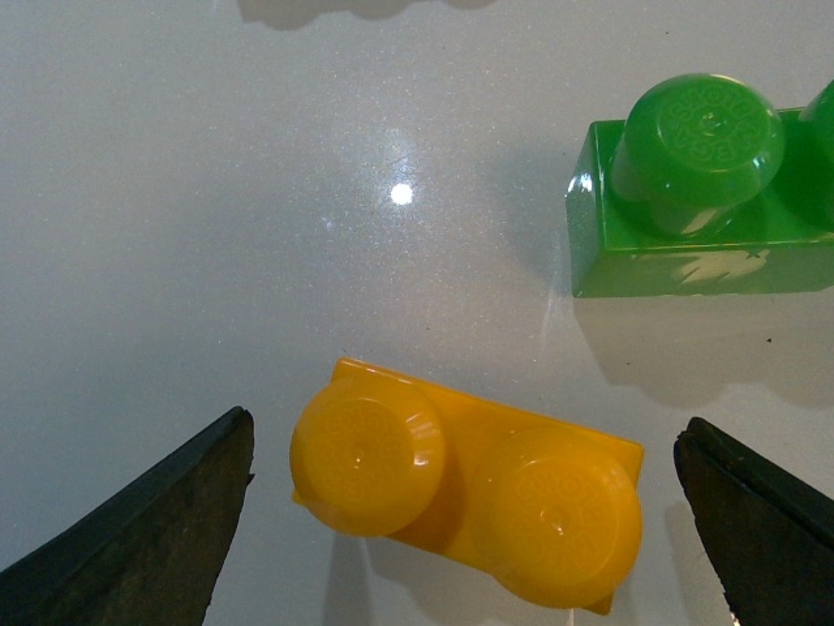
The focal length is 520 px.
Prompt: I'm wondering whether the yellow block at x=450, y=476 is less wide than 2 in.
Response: Yes

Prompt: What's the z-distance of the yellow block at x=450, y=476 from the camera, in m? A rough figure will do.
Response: About 0.09 m

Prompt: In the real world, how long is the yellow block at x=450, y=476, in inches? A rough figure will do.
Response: About 2 in

